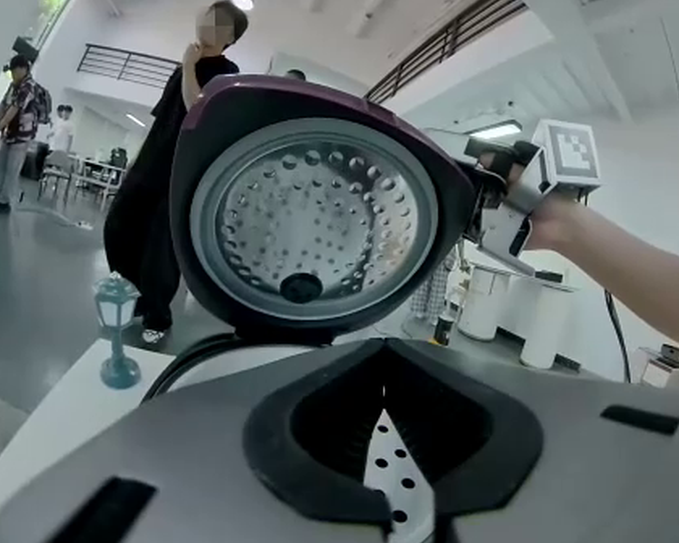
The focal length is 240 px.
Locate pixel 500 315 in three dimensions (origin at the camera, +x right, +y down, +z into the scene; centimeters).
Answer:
(169.0, 54.5, 231.3)

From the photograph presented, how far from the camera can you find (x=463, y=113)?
240.6cm

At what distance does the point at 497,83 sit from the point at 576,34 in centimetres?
89.4

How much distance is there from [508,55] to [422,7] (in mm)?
4820

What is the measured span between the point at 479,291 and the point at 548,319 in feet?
2.449

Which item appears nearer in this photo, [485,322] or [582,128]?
[582,128]

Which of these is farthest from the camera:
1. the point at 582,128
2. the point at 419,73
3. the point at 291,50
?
the point at 291,50

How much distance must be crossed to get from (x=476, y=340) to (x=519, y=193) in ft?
8.831

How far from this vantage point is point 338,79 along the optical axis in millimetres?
5516

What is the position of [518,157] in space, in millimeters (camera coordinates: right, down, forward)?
(166, -102, 173)

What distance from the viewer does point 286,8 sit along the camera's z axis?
13.986 feet

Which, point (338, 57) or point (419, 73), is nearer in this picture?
point (419, 73)

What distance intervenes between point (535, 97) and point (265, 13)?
23.225 feet

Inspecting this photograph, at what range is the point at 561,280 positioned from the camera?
1652 millimetres

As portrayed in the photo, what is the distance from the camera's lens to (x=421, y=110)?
241.1 cm

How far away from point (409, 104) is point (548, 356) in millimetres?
3144

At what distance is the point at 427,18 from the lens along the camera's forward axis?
3615 millimetres

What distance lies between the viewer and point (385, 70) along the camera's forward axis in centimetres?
544.4

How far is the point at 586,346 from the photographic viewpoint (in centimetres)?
160.7

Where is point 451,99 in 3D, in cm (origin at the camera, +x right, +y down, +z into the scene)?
(116.5, -180.8, 198.9)

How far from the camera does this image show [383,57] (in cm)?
525.0

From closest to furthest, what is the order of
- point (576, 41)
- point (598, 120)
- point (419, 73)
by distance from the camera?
point (576, 41), point (598, 120), point (419, 73)

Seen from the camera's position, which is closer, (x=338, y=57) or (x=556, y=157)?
(x=556, y=157)
